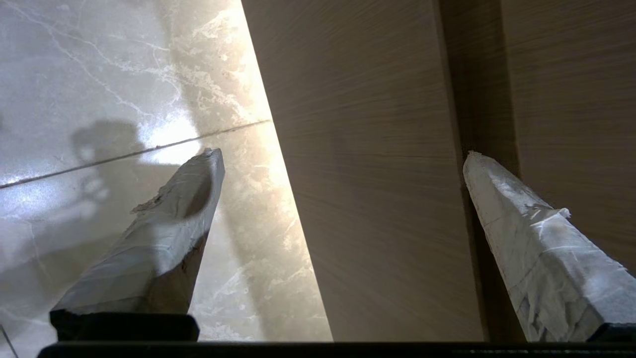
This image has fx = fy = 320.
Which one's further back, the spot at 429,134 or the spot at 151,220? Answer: The spot at 429,134.
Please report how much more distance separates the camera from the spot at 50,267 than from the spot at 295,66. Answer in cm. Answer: 17.1 cm.
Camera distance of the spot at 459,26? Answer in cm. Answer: 15.1 cm.
